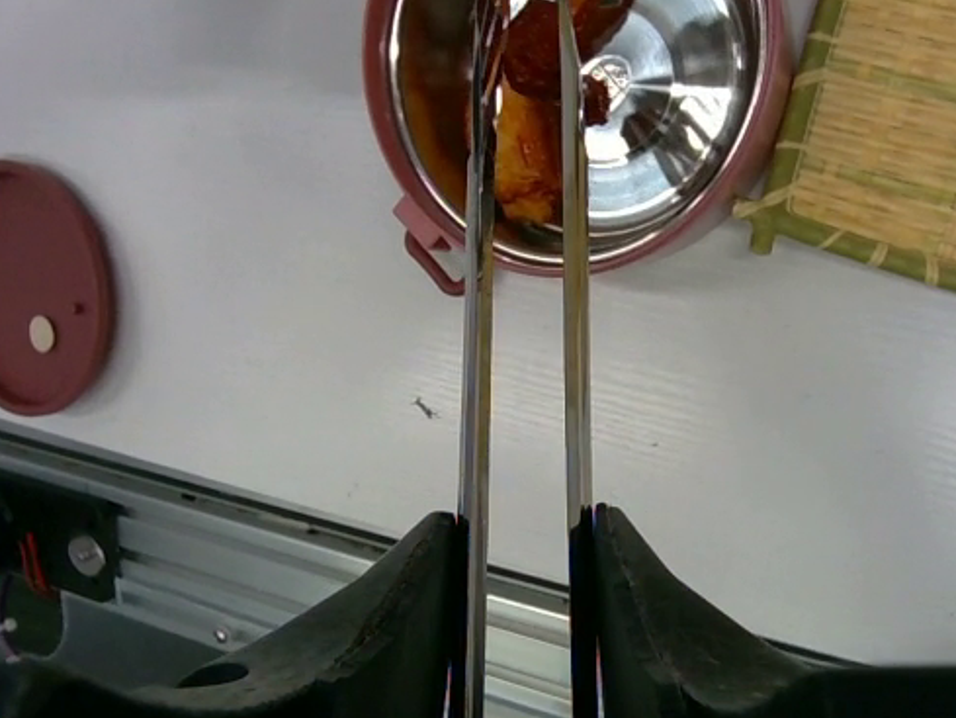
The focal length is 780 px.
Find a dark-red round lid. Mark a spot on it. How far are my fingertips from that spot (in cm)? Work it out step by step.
Where the fingertips would meet: pixel (526, 523), depth ≈ 14.9 cm
Dark-red round lid: pixel (22, 267), depth ≈ 44.4 cm
Forward = object depth - fingertip depth = 44.4 - 14.9 = 29.5 cm
Right of the fingertips ≈ -30.3 cm
Down from the fingertips ≈ -11.0 cm
Distance = sqrt(forward^2 + right^2 + down^2) = sqrt(29.5^2 + (-30.3)^2 + (-11.0)^2) = 43.7 cm
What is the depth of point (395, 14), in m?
0.273
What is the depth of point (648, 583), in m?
0.102
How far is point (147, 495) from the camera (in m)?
0.459
